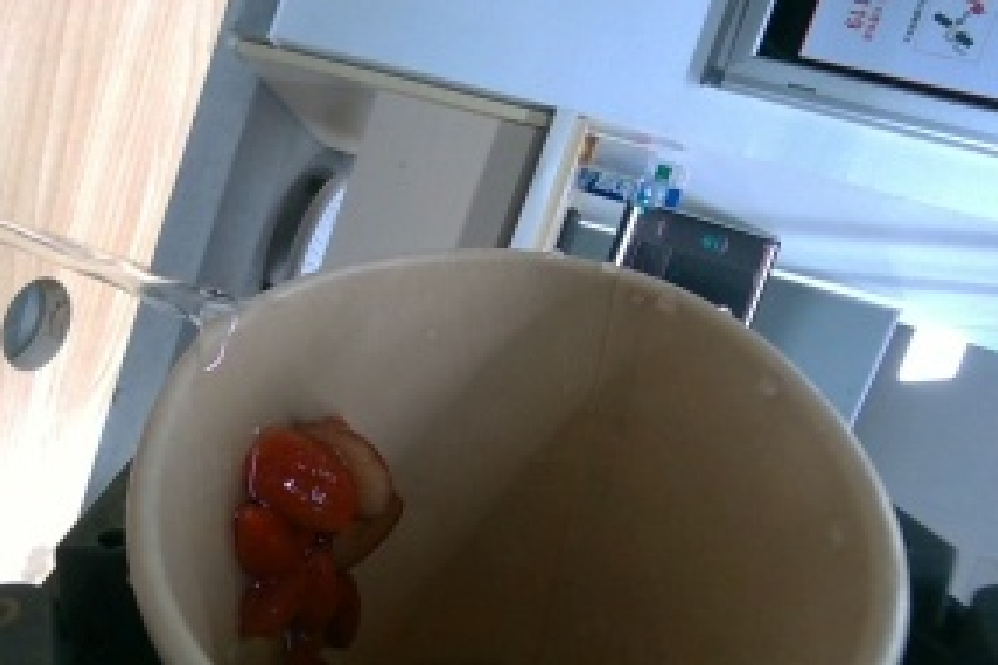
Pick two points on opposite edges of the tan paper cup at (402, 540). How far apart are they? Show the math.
Real size ≈ 7.0 cm
Edge pixels: (131, 538), (898, 545)
Size in pixels = √((898 − 131)² + (545 − 538)²) = 767 px
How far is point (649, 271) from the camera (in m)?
1.80
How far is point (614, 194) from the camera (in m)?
1.58
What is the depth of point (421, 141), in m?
1.50
